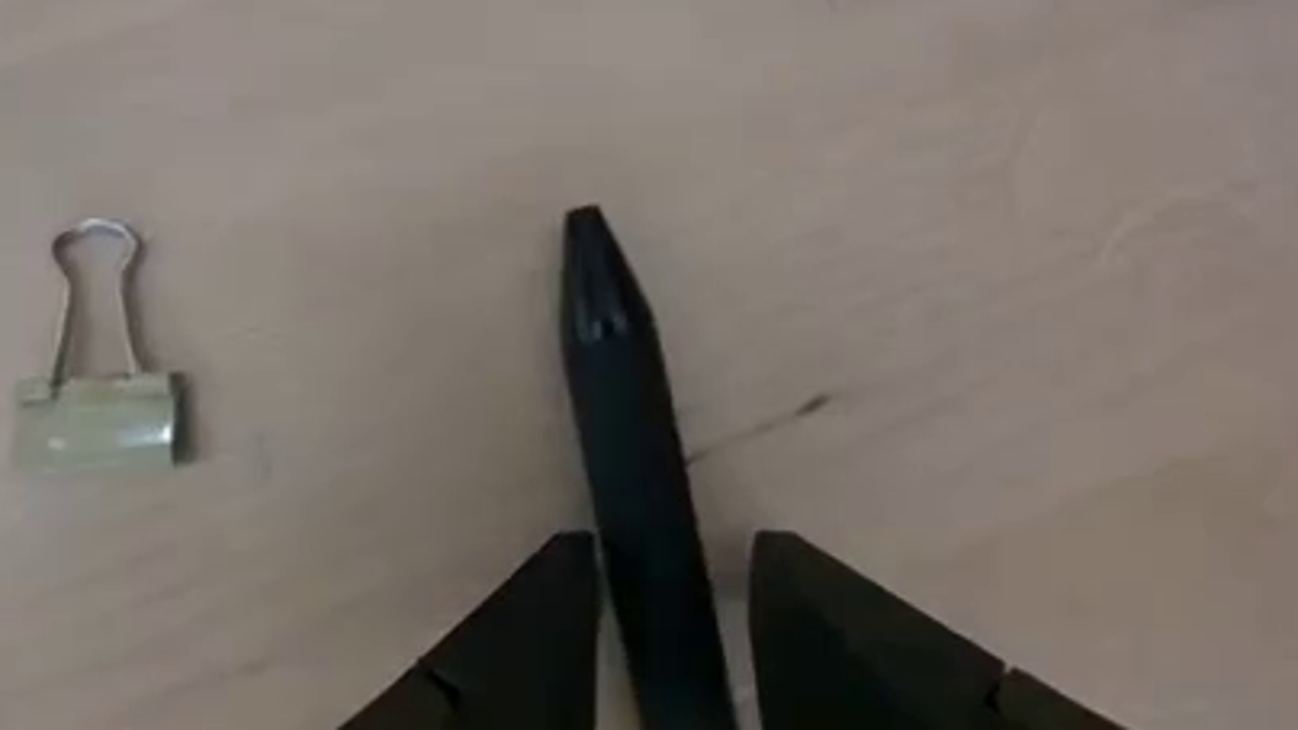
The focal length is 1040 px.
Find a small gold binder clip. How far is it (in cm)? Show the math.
Position in the image: (91, 419)
Opposite edges: (96, 220), (96, 464)
Span in pixels = 464 - 220 = 244 px
Real span ≈ 2.5 cm
Depth = focal length · real span / span in pixels = 1040 · 2.5 / 244 = 10.7 cm
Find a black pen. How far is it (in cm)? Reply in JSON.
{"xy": [634, 451], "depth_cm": 10.1}
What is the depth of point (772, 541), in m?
0.097
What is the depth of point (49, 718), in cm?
10.5
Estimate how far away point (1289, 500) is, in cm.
11.1
